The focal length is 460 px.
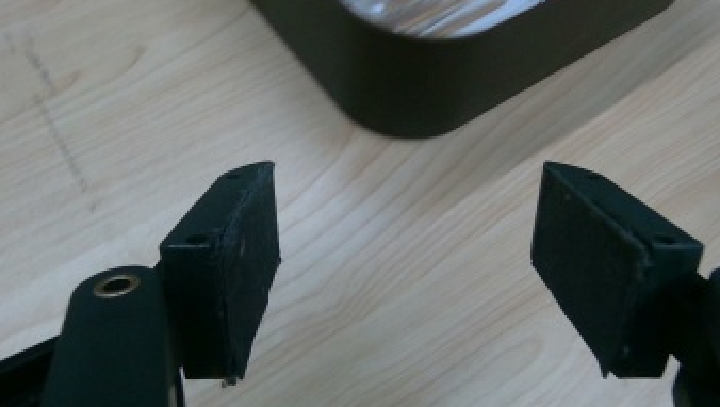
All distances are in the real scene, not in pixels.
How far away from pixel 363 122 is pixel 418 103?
32mm

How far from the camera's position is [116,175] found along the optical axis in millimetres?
206

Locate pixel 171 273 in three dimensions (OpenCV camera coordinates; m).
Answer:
(-0.031, 0.012, 0.076)

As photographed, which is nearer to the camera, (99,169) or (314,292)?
(314,292)

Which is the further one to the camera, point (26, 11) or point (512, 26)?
point (26, 11)

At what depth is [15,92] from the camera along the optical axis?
0.226 meters

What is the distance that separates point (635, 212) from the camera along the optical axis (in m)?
0.083

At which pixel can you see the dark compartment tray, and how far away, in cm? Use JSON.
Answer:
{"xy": [478, 54], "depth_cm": 18.5}

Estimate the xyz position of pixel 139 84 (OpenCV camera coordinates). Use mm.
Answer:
(-109, -59, 232)

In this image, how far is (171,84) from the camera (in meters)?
0.233

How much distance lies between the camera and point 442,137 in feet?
0.738

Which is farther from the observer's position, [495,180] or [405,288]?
[495,180]

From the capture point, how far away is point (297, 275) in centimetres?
18.8

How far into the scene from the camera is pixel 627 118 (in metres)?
0.236

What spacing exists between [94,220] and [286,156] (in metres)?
0.084

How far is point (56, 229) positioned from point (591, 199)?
200mm

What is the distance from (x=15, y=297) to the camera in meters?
0.179

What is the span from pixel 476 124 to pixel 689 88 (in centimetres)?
12.8
